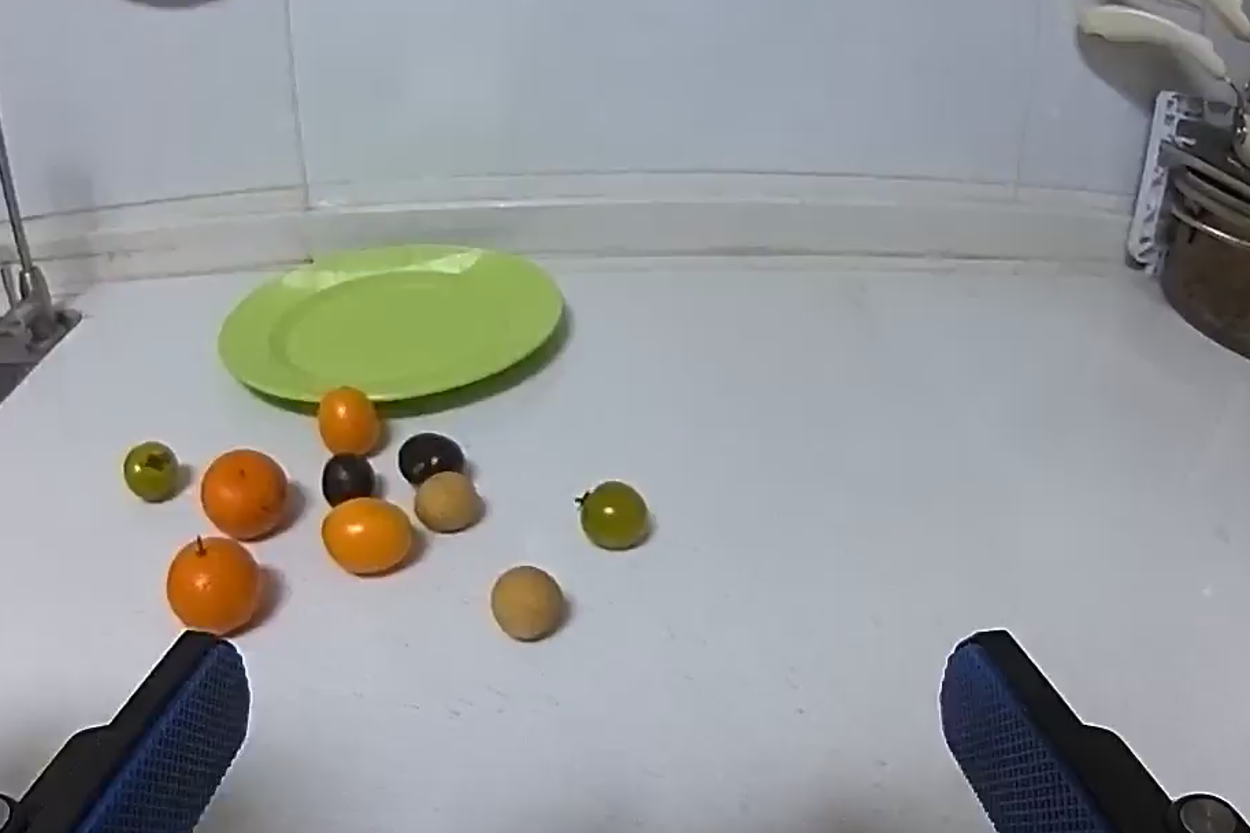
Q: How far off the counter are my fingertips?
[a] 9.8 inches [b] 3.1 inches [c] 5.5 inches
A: c
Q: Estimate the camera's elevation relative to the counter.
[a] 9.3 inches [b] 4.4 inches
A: a
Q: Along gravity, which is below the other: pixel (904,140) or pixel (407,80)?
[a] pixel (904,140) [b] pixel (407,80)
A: a
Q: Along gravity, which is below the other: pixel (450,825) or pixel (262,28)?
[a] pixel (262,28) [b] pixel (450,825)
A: b
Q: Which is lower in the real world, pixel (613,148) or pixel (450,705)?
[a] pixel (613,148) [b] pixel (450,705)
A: b
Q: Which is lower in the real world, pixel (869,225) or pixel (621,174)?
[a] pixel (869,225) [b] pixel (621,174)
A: a
